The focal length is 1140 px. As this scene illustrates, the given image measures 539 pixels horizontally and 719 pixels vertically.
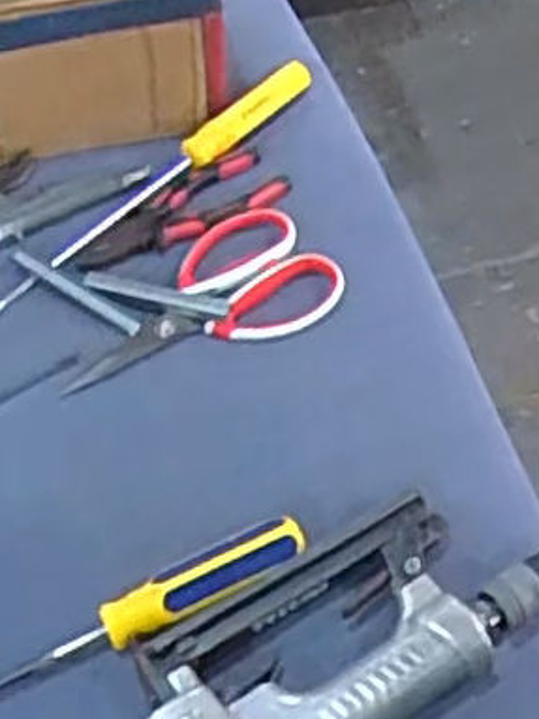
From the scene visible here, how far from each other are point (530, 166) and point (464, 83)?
23.0 cm

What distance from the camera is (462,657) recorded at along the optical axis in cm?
57.1

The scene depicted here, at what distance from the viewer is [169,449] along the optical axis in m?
0.67

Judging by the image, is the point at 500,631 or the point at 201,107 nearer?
the point at 500,631

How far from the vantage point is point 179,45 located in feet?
2.54

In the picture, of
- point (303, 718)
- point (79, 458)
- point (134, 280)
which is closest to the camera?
point (303, 718)

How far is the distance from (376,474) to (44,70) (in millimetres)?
347

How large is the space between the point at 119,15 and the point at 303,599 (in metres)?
0.39

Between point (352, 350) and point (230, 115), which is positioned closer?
point (352, 350)

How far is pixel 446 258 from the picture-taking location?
68.10 inches

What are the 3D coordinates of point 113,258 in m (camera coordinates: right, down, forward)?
(-0.104, -0.068, 0.756)

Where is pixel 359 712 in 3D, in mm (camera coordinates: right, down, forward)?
(43, 169, 549)

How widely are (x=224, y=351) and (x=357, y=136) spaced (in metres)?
0.21

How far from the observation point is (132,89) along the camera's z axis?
2.604 ft

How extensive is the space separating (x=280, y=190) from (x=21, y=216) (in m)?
0.18

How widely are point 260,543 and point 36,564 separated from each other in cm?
12.2

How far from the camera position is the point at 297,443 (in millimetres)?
675

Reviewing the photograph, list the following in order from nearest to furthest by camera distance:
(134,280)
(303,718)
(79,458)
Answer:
(303,718)
(79,458)
(134,280)

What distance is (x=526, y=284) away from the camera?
67.21 inches

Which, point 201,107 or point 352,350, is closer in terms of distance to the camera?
point 352,350

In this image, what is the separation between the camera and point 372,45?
205.0 centimetres

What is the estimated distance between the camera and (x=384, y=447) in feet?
2.23

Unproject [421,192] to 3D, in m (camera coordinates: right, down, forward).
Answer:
(0.246, -0.271, 1.834)
